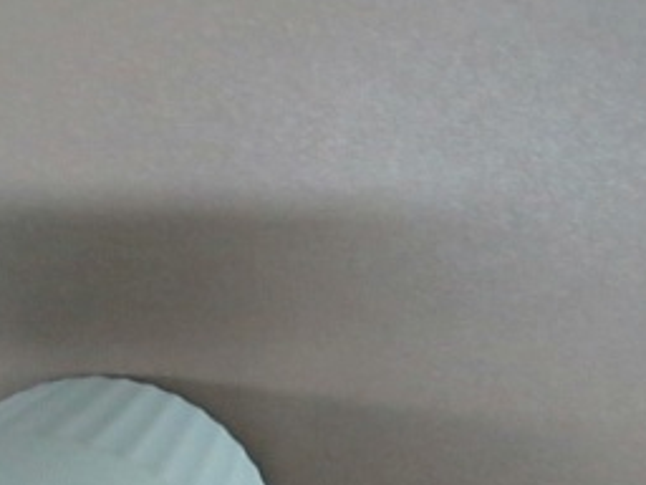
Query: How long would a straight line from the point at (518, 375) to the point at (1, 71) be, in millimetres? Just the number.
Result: 119
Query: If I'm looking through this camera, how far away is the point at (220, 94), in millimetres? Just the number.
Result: 194
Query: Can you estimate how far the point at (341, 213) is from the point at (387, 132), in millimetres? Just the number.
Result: 18
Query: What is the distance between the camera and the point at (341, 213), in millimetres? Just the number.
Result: 196
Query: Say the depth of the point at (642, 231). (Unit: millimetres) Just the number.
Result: 196
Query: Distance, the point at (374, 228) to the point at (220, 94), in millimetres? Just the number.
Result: 40
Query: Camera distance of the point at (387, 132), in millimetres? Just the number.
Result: 195
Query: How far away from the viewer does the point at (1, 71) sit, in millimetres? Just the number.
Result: 194
